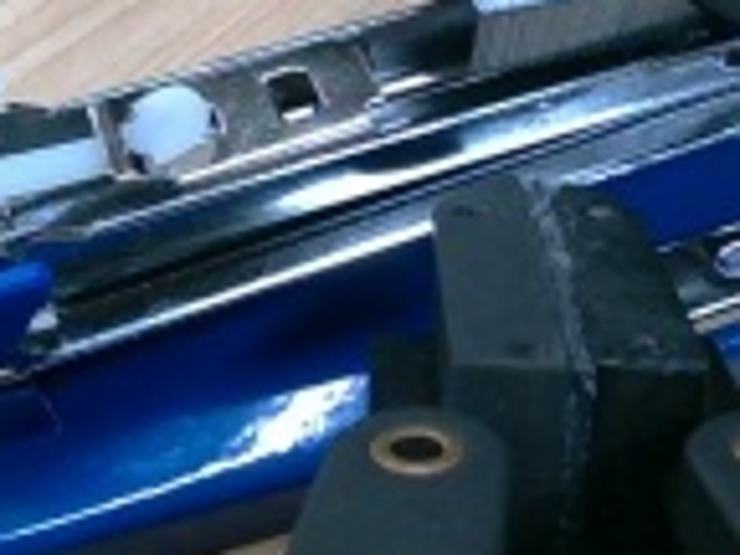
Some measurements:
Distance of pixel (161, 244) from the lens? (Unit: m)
0.100
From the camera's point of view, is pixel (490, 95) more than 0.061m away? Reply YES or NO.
YES.
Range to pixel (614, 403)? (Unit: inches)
2.6
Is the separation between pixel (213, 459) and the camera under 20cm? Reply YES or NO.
YES.
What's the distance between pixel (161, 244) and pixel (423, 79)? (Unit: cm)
3.0
